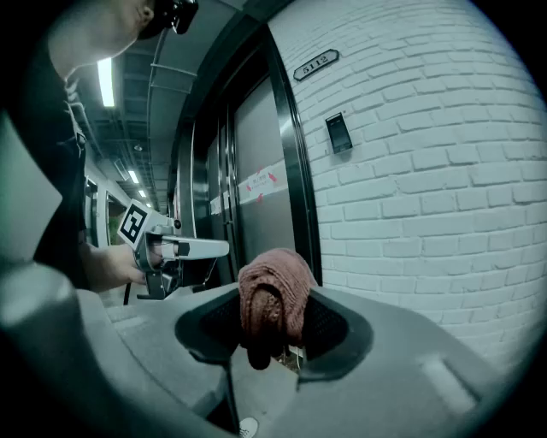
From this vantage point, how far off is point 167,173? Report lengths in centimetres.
I'd estimate 326 centimetres.
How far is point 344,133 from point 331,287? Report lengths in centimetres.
Approximately 60 centimetres.
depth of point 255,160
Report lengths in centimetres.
I'd estimate 104 centimetres.
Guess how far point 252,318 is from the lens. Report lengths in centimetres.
About 7 centimetres.
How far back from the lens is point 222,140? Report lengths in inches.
The camera is 53 inches from point 222,140.
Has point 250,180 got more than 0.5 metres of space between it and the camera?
yes
